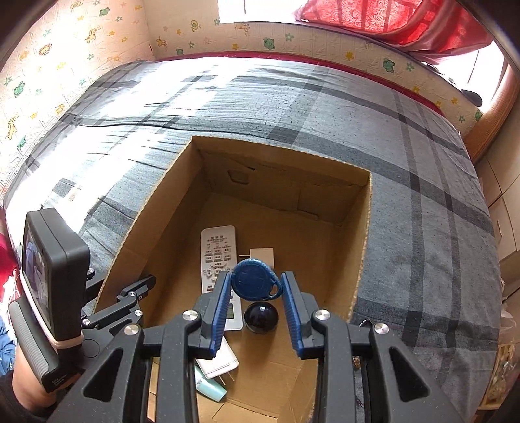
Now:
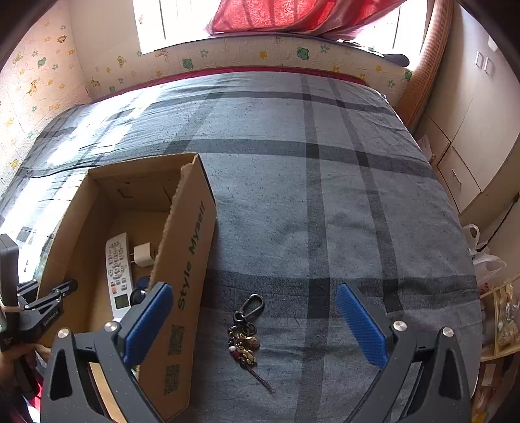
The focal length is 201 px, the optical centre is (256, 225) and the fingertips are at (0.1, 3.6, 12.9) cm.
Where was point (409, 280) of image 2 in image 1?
[464, 324]
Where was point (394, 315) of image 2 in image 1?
[450, 349]
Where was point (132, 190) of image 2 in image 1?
[253, 177]
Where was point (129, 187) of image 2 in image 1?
[251, 174]
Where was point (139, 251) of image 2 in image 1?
[257, 256]
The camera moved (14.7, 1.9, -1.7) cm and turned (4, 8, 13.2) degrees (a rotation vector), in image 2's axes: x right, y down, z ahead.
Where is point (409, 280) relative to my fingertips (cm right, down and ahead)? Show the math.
Same point in image 1: (464, 324)
Lens distortion: too large to triangulate
Depth ~ 22.8 cm
Right of the camera ~ 23.1 cm
Down from the camera ~ 8.3 cm
Offset = (right, down, depth) - fingertips = (23.1, 8.3, 22.8) - (0.1, 3.6, 12.9) = (23.0, 4.7, 9.9) cm
Is that point where the fingertips would close? no
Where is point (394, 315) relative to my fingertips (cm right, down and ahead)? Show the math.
Same point in image 1: (450, 349)
Lens distortion: too large to triangulate
Depth ~ 20.6 cm
Right of the camera ~ 18.8 cm
Down from the camera ~ 12.2 cm
Offset = (right, down, depth) - fingertips = (18.8, 12.2, 20.6) - (0.1, 3.6, 12.9) = (18.7, 8.6, 7.7) cm
Is that point where the fingertips would close? no
